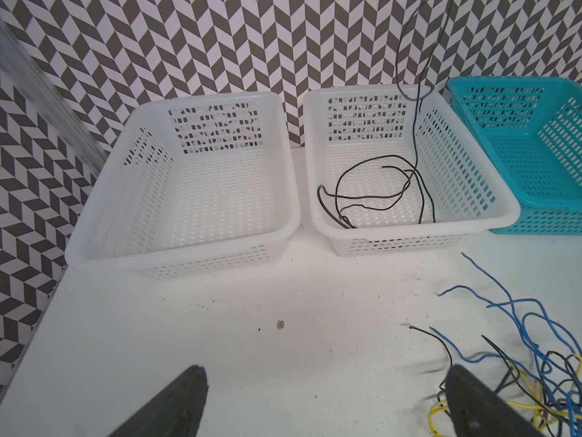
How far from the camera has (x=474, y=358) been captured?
0.27m

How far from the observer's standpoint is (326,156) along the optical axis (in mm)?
529

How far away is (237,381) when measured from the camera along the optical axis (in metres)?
0.28

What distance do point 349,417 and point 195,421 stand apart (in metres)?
0.24

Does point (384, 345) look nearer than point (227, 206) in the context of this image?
Yes

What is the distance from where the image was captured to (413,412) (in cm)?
24.8

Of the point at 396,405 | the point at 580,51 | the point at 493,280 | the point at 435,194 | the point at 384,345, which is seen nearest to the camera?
the point at 396,405

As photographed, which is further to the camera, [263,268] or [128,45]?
[128,45]

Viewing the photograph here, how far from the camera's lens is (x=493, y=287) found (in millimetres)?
325

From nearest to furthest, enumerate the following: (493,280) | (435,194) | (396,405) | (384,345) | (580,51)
(396,405) < (384,345) < (493,280) < (435,194) < (580,51)

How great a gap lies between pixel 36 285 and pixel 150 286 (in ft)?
0.79

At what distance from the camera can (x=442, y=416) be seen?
9.51 inches

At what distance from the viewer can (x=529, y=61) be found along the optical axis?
0.49 metres

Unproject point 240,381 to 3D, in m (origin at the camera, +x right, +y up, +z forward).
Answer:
(-0.058, -0.180, 0.283)

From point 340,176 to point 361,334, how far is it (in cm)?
28.3

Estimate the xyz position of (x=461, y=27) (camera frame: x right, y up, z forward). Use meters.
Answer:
(0.325, 0.339, 0.456)

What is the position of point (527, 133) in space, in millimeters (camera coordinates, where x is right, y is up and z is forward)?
(544, 186, 515)

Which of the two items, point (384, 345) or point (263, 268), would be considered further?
point (263, 268)

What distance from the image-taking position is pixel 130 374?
0.30 meters

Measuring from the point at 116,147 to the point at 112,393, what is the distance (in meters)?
0.32

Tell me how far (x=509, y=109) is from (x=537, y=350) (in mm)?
481

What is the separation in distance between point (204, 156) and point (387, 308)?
0.46 meters

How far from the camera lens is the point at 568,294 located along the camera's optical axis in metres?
0.30
